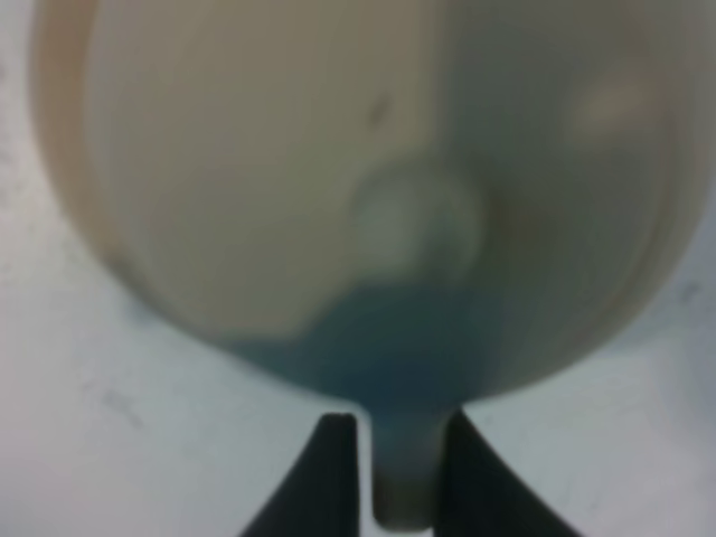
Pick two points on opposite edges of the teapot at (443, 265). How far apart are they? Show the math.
Real span ≈ 12.6 cm
Endpoints: (106, 265), (674, 265)
Span in the image = 674 − 106 = 568 px
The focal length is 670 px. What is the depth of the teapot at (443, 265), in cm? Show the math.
Depth = focal length × real span ÷ span in the image = 670 × 12.6 ÷ 568 = 14.9 cm
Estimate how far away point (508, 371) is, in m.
0.16
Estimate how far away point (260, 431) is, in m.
0.16
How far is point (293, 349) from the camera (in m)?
0.15
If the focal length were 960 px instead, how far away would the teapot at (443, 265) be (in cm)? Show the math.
Depth = focal length × real span ÷ span in the image = 960 × 12.6 ÷ 568 = 21.3 cm
